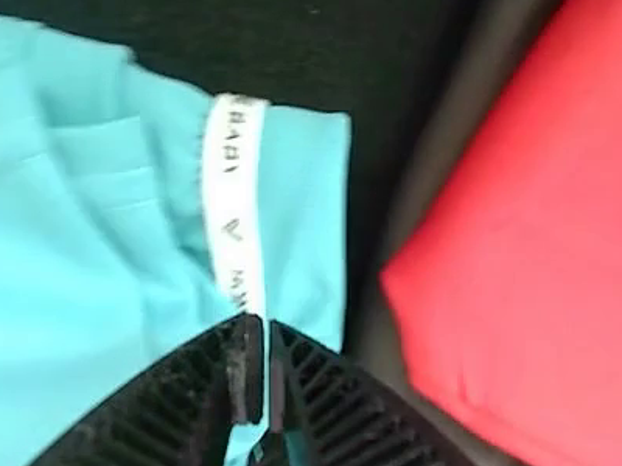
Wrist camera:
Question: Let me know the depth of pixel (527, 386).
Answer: 5.4 in.

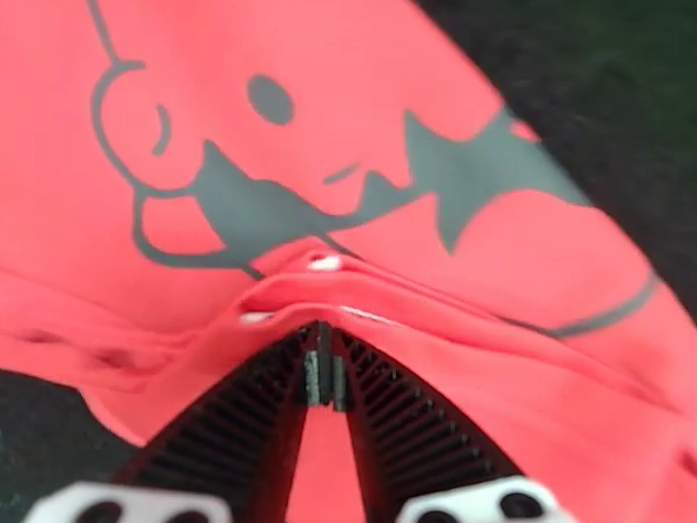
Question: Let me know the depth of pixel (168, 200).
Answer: 5.0 in.

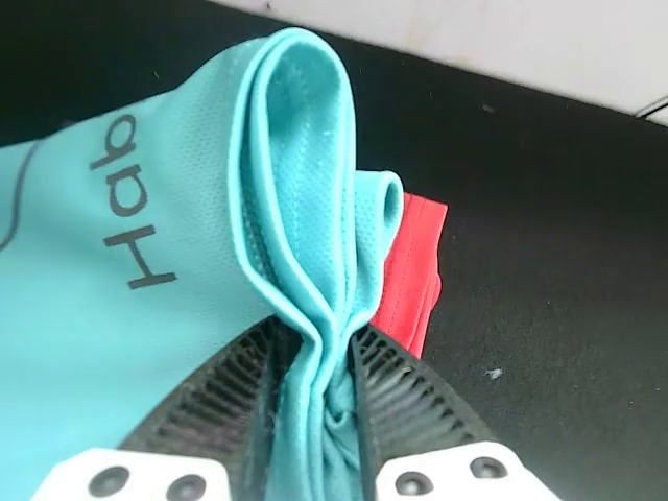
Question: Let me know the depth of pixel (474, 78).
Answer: 12.6 in.

